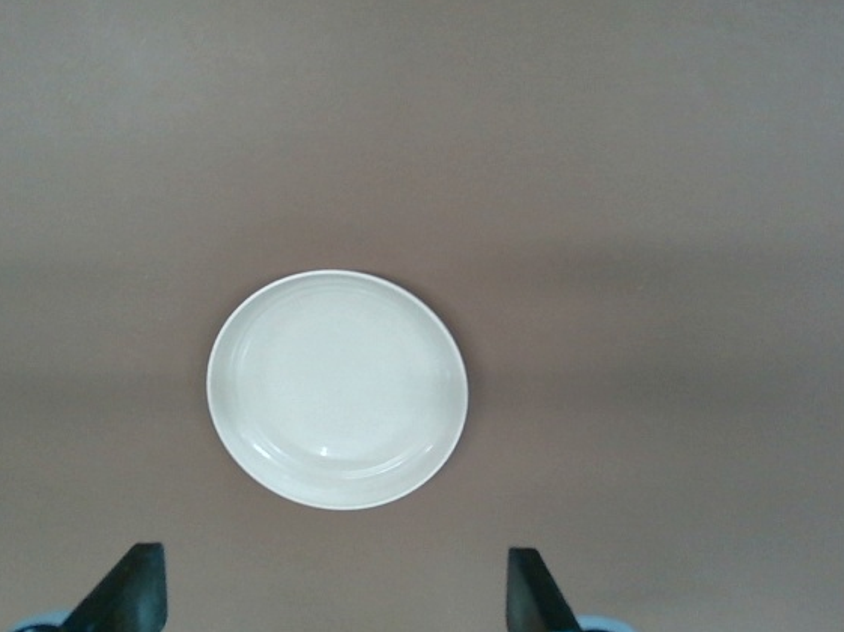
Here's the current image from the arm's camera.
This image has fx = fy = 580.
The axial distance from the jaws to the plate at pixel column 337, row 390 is 0.300 meters.
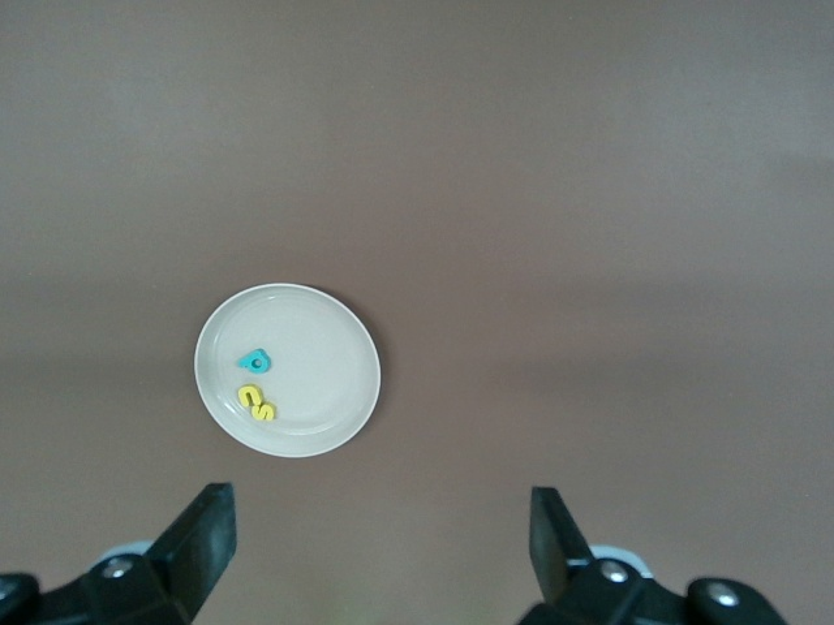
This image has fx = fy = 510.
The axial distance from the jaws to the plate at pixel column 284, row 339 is 0.387 meters.
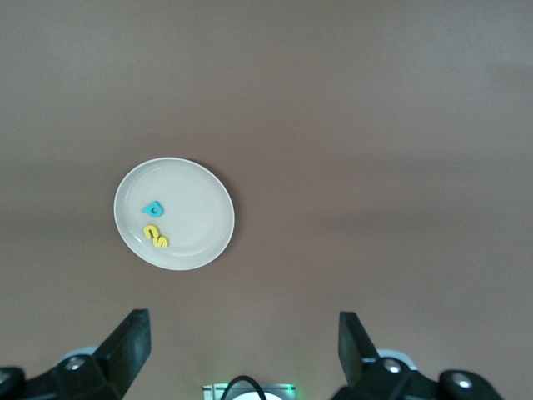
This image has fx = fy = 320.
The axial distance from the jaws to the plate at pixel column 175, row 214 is 0.390 meters.
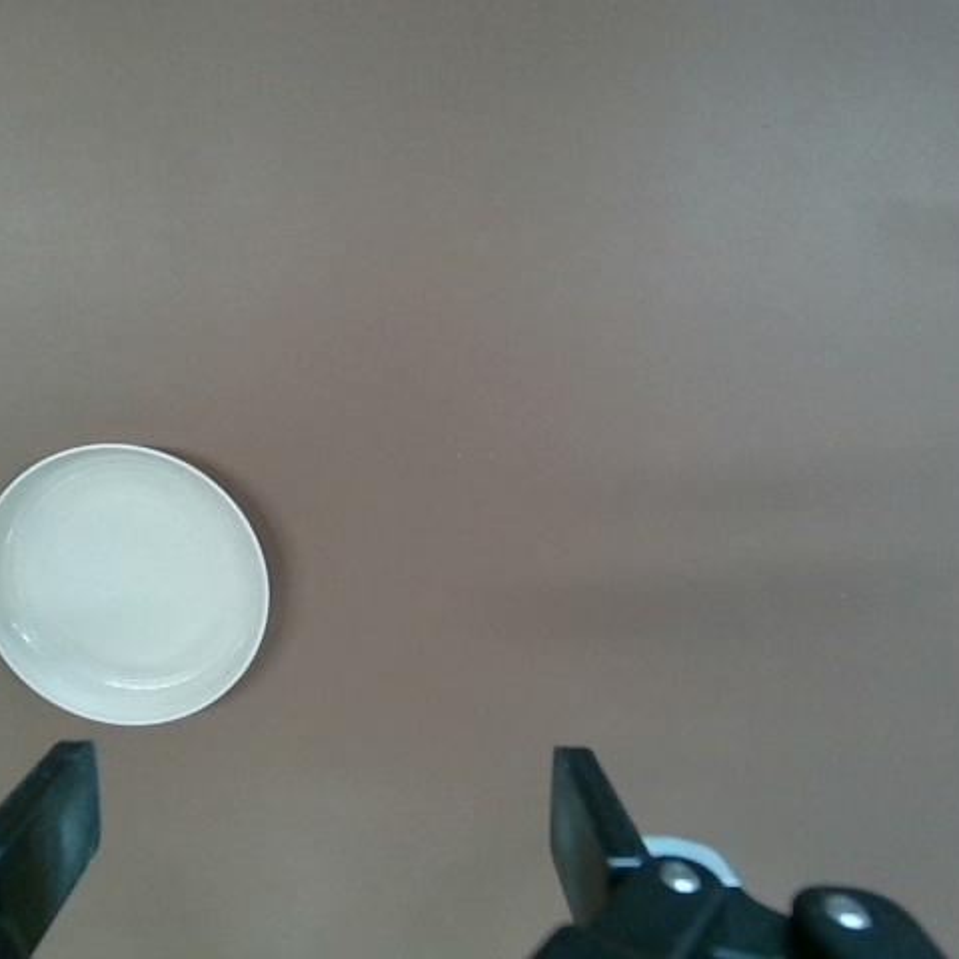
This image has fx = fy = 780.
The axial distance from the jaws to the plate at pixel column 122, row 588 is 0.371 meters.
